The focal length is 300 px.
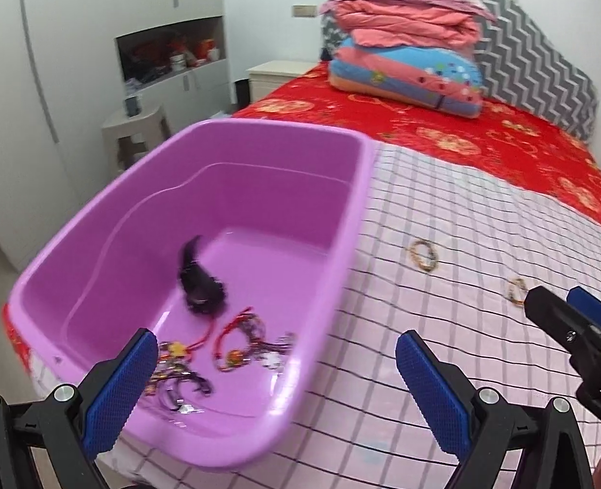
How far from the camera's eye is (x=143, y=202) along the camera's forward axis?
30.7 centimetres

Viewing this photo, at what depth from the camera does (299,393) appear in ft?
0.426

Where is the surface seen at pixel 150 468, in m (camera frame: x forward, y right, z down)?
(0.216, -0.152, 0.236)

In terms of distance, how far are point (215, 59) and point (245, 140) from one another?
213.6 cm

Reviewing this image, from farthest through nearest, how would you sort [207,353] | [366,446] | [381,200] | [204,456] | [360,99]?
[360,99] → [381,200] → [207,353] → [366,446] → [204,456]

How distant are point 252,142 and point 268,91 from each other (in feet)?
5.157

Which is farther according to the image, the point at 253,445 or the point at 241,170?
the point at 241,170

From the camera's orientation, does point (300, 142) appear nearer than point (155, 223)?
No

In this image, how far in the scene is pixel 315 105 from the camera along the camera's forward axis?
97.7 centimetres

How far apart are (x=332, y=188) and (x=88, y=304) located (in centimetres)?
32.2

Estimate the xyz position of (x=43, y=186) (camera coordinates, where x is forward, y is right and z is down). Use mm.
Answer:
(1036, -1254, -292)

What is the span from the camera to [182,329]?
34.7 cm

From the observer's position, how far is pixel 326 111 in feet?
3.046

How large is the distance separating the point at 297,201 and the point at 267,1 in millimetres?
2066

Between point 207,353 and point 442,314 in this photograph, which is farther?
point 442,314

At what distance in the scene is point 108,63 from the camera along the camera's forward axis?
111.8cm

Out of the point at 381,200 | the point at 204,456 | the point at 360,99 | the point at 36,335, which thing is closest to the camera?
the point at 204,456

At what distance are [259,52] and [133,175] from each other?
2157 mm

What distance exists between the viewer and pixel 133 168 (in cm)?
28.7

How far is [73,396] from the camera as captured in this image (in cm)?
5.5

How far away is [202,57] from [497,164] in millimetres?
2184

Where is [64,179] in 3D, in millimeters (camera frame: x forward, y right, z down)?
(1143, -1199, -341)

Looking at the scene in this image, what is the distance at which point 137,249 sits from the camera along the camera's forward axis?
30.9 cm
